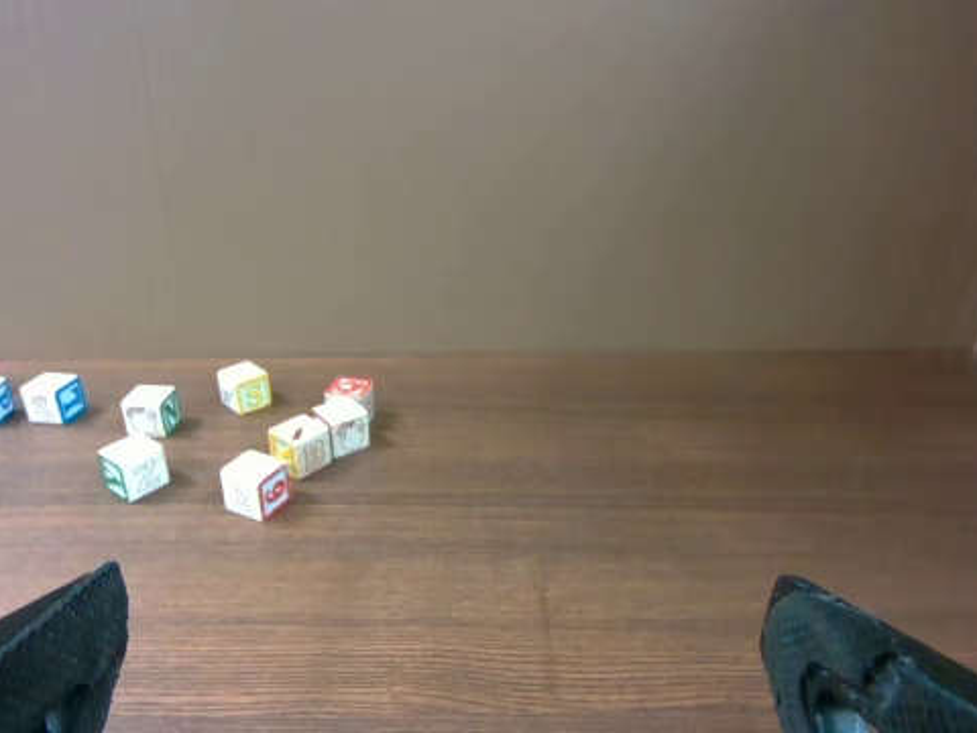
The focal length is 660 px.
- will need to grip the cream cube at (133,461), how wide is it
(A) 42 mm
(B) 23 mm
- (A) 42 mm
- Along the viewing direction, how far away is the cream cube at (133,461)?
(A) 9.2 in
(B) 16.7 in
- (B) 16.7 in
